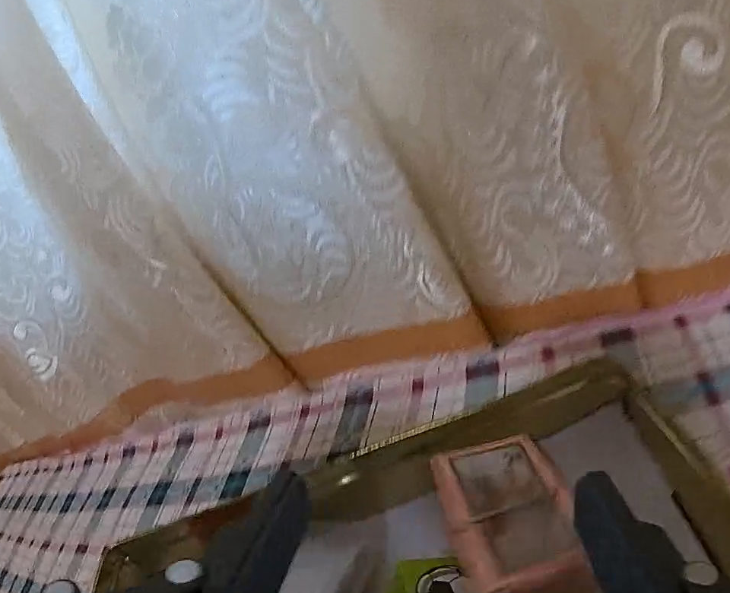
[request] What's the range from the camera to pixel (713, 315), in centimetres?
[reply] 21.9cm
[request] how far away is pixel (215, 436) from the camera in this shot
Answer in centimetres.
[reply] 34.9cm
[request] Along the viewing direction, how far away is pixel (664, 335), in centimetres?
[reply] 22.8cm
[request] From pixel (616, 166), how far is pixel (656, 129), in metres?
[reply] 0.031m
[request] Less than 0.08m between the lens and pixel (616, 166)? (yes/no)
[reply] no
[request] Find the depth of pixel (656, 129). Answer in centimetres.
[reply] 19.0cm
